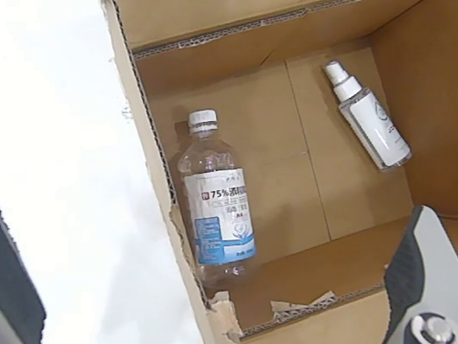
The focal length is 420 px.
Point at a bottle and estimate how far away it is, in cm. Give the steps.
Location: (360, 109)
Endpoints: (330, 61), (398, 164)
Span in the image = √((398 - 330)² + (164 - 61)²) = 123 px
Actual span ≈ 13.9 cm
Distance from the camera = focal length · actual span / span in the image = 420 · 13.9 / 123 = 47.5 cm
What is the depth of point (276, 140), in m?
0.479
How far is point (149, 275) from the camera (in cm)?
47.1
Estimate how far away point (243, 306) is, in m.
0.368
